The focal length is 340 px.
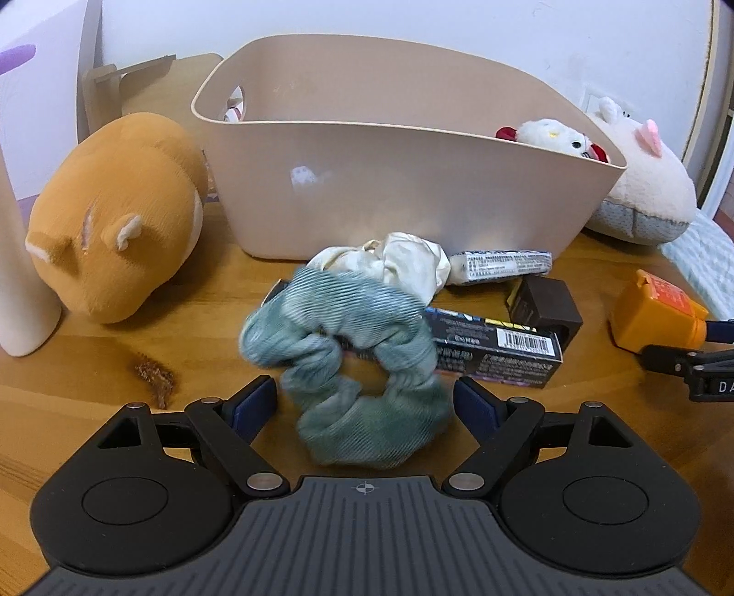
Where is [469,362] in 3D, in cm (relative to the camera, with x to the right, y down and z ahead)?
(5.4, 2.9, 17.2)

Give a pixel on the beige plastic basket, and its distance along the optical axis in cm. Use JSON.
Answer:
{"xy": [404, 184], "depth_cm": 16.5}

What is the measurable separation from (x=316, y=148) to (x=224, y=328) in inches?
4.45

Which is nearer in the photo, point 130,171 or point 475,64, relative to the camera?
point 130,171

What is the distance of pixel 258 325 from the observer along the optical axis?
5.37 inches

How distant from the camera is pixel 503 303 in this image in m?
0.222

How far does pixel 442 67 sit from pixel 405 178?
0.699 ft

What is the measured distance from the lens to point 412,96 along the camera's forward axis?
0.978ft

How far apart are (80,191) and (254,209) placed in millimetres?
104

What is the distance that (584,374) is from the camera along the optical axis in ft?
0.614

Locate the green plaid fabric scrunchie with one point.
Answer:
(355,355)

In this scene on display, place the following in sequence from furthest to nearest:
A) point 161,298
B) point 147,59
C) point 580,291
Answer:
point 147,59 → point 580,291 → point 161,298

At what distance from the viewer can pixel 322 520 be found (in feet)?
0.169

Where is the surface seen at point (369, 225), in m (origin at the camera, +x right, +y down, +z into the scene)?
(0.003, -0.045, 0.190)

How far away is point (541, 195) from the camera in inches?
6.75

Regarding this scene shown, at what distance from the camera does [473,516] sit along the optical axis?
0.166 feet

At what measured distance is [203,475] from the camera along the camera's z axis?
0.196 feet

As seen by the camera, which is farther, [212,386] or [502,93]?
[502,93]

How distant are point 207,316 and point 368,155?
132mm
